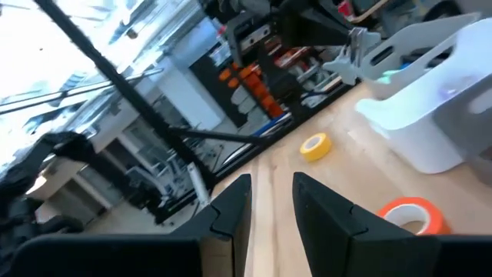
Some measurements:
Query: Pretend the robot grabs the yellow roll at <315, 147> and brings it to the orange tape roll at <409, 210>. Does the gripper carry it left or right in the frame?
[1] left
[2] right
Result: [2] right
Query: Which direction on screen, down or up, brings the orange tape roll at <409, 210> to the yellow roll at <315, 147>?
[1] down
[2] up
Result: [2] up
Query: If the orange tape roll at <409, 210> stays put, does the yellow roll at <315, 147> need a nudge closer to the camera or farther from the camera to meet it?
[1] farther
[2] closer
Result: [2] closer
